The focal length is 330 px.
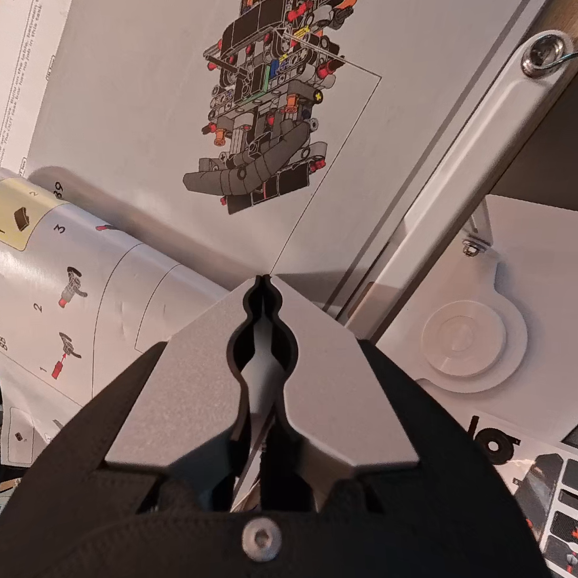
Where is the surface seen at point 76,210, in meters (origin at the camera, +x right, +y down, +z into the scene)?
(-0.106, -0.038, 0.157)

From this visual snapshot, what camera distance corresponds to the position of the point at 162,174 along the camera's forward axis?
156 mm

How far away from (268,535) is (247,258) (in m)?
0.115

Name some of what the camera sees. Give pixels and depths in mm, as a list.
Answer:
- white glossy instruction booklet page (137, 51): 156 mm
- white metal bracket (482, 226): 238 mm

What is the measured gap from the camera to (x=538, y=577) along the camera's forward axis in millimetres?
48

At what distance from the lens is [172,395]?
0.243ft

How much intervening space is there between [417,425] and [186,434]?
50 mm

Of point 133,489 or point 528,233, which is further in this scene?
point 528,233

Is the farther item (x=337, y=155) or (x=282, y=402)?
(x=337, y=155)

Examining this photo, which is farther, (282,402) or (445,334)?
(445,334)

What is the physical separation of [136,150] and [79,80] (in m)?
0.047

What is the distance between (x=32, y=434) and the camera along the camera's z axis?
22.9 centimetres

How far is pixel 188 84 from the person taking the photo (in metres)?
0.151

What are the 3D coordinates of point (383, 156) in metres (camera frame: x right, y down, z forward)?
(0.036, -0.051, 0.136)

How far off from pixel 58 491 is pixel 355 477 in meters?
0.055

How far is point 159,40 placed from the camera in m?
0.153

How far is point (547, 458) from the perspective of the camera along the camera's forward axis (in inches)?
8.27

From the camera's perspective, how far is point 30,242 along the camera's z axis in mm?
147
